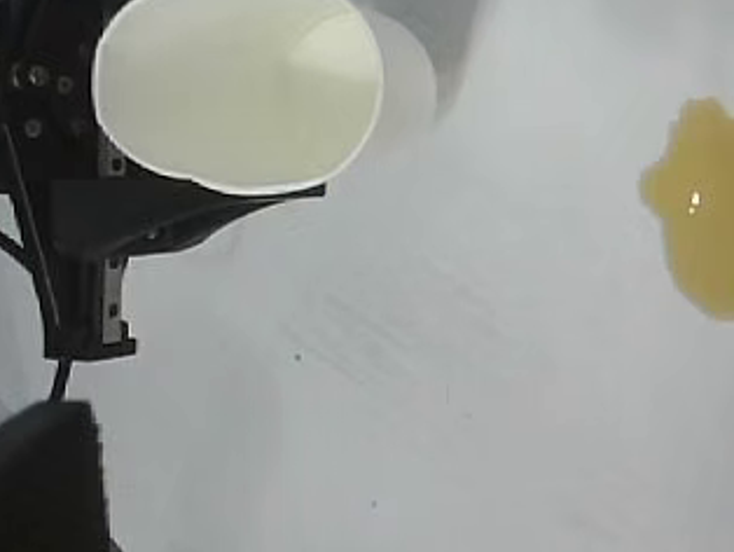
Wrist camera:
**Is the point at (456, 169) more in the foreground than the point at (122, 501)? True or false?**
true

**Is the point at (185, 396) more in the foreground than the point at (592, 485)? True or false?**
false

**Is the point at (97, 214) more in the foreground than the point at (220, 459)? True or false?**
true

**Report the point-to-point distance between the point at (97, 214) and the point at (122, 501). No need to be exact.**
about 33 cm

